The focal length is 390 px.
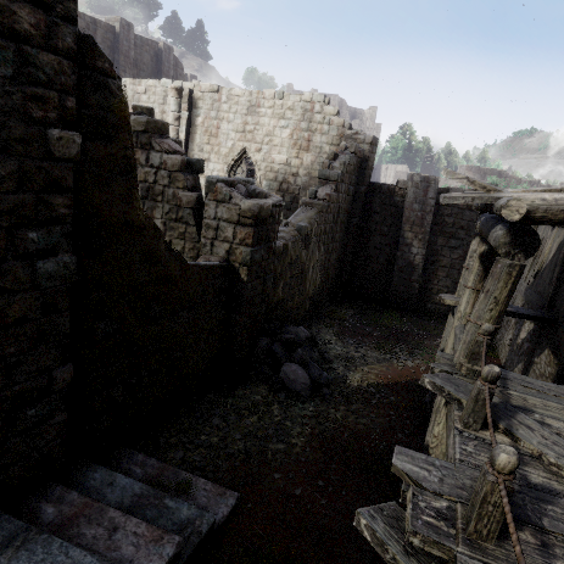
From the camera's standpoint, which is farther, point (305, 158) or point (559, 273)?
point (305, 158)

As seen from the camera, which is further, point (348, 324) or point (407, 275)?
point (407, 275)

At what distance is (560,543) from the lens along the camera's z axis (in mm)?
2996

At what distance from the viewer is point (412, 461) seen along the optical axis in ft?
12.6

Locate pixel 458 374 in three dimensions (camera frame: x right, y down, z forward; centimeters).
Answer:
(266, 137, 568)

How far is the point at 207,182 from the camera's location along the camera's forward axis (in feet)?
29.3

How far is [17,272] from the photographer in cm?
443

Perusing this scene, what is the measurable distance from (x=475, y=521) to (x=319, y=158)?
16.6 m

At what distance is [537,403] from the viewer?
5.07 m

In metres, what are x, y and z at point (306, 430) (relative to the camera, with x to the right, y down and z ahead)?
(0.55, 3.06, 8.22)

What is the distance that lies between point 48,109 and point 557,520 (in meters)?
6.22

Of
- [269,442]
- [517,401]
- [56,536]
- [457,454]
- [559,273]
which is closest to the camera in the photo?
[457,454]

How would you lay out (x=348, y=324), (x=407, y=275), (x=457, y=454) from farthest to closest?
(x=407, y=275), (x=348, y=324), (x=457, y=454)

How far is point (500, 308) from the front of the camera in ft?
18.2

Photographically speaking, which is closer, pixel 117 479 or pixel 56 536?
pixel 56 536

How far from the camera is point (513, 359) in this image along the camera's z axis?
37.8ft

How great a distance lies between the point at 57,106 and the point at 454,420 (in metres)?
5.68

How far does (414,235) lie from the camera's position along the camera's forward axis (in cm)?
1769

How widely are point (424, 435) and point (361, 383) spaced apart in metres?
2.41

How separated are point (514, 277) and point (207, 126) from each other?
1805 centimetres

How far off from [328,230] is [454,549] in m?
12.9

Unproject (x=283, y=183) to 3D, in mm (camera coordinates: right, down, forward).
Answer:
(135, -4827, 18747)

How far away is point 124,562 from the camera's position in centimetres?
450
